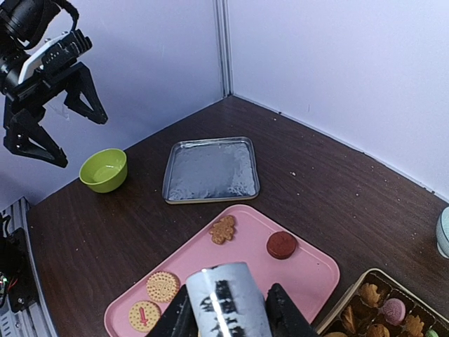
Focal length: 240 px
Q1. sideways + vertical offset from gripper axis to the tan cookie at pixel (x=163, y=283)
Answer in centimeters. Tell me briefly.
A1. Move 9.6 cm left and 19.2 cm down.

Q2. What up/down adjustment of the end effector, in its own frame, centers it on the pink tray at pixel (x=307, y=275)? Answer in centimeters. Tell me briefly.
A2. The gripper should go 18.4 cm down.

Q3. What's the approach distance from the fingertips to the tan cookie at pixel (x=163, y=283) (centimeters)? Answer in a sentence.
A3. The approach-axis offset between the TCP and the tan cookie at pixel (x=163, y=283) is 15.2 cm.

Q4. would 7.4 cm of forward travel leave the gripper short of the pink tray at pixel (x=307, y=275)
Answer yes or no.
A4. Yes

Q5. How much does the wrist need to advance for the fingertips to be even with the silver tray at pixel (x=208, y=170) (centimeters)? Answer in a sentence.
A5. Along the tool axis, the silver tray at pixel (x=208, y=170) sits beyond the tool tip by 38.8 cm.

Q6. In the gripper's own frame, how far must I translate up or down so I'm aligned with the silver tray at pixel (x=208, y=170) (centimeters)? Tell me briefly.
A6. Move the gripper 11.8 cm down.

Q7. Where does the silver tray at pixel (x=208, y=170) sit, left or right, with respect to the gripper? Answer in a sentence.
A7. The silver tray at pixel (x=208, y=170) lies to the gripper's left.

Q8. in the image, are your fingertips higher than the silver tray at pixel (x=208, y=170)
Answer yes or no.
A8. No.

